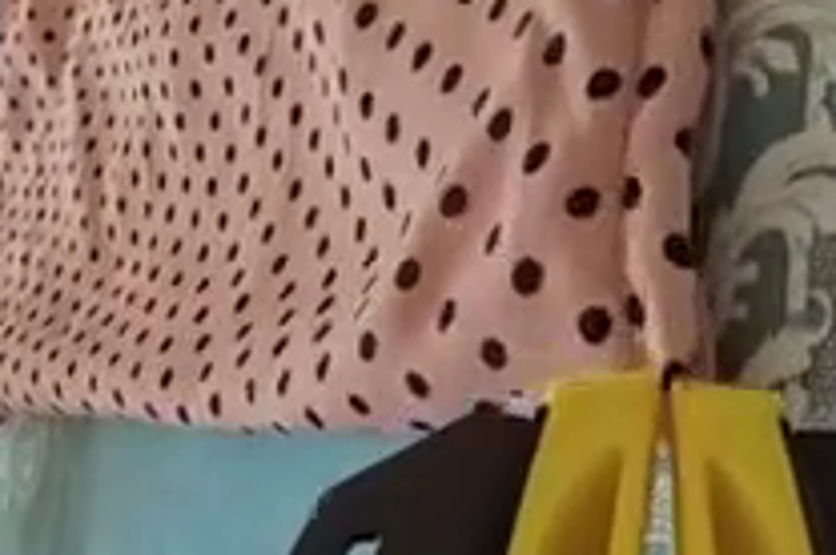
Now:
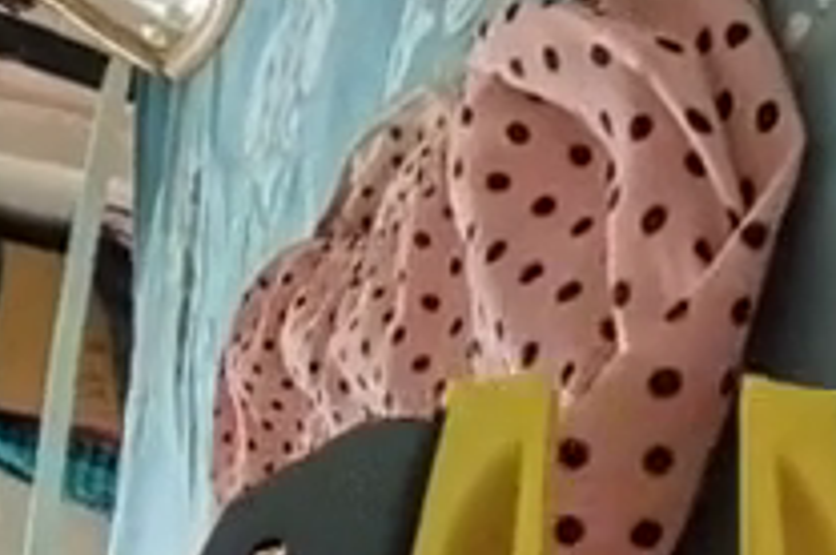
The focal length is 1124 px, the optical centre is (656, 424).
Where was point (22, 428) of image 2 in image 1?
out of view
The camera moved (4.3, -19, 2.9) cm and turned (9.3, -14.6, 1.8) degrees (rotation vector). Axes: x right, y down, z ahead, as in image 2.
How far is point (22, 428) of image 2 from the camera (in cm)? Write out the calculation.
Same point in image 1: out of view, so can't triangulate
Depth by eye ≈ 304.7 cm
